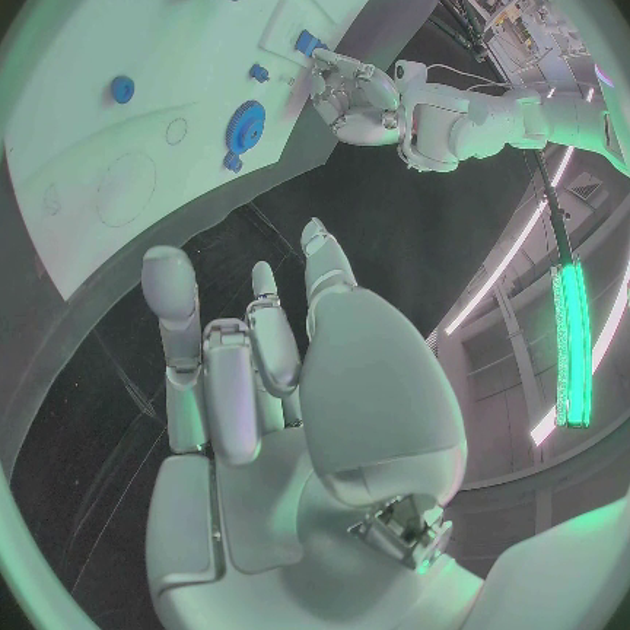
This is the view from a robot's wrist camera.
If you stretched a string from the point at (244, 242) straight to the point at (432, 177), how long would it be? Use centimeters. 100.2 cm
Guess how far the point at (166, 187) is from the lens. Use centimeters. 16.0 cm
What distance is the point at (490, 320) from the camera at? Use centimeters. 198.5 cm
